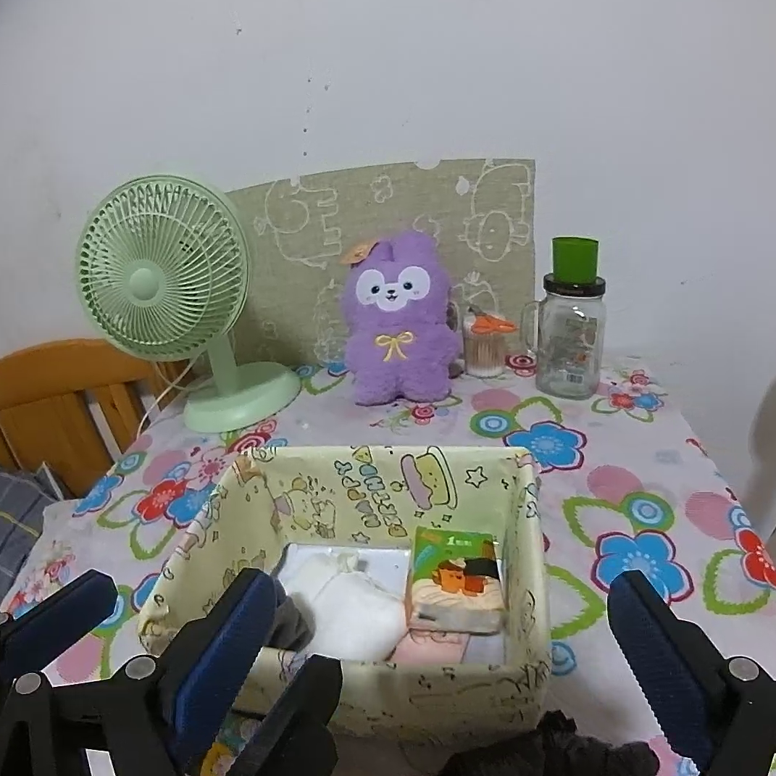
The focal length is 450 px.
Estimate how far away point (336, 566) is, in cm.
28.8
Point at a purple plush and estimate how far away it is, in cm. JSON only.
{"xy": [401, 343], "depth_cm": 50.3}
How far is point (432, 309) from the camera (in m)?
0.51
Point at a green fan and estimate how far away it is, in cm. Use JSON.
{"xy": [164, 258], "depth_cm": 35.1}
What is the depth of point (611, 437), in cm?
44.7
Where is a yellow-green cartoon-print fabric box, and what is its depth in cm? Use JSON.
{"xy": [277, 497], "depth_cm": 30.7}
